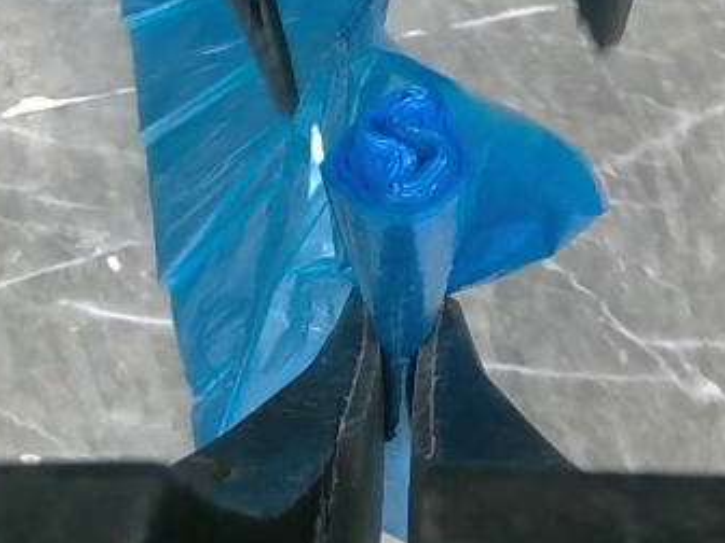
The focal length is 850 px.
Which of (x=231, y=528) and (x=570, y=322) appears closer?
(x=231, y=528)

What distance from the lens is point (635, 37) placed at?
458 millimetres

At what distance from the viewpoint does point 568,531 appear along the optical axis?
0.032 meters

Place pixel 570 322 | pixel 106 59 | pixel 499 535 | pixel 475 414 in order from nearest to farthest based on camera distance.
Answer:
pixel 499 535, pixel 475 414, pixel 106 59, pixel 570 322

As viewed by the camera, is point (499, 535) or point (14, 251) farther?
point (14, 251)

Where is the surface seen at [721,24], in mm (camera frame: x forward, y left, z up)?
(461, -206, 142)

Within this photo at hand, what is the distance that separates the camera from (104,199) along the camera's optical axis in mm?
439

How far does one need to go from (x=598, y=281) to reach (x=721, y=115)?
4.74 inches

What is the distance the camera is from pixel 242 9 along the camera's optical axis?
16.4cm

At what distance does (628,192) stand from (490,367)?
4.90 inches

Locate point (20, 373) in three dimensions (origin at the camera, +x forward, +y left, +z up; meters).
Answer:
(0.442, 0.169, -0.050)

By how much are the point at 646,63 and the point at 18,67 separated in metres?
0.332

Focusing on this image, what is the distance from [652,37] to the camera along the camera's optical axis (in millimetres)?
458

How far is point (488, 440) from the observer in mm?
85

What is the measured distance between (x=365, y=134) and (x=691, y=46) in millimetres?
420

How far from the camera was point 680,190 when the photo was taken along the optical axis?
46.6cm

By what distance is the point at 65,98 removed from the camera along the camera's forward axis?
434mm

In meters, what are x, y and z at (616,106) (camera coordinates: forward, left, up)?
(0.459, -0.142, 0.092)

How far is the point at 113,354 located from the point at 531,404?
22.2 centimetres

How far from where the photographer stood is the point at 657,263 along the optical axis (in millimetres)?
468

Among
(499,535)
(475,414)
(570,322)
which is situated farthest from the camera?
(570,322)

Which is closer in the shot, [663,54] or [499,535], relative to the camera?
[499,535]

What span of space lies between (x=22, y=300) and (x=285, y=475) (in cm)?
39.7
